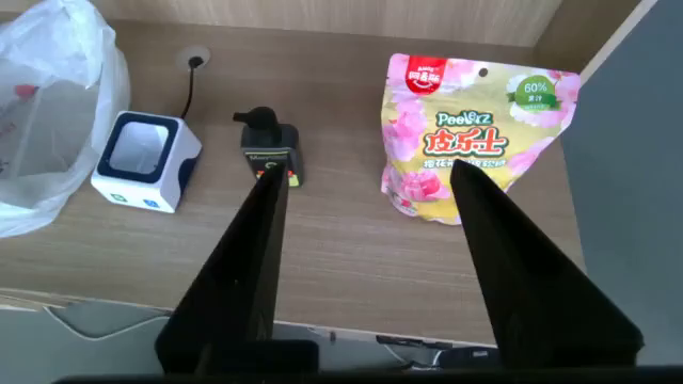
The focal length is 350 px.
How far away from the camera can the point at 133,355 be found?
3.144 feet

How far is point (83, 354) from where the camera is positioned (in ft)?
3.141

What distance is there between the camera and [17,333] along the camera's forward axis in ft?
3.202

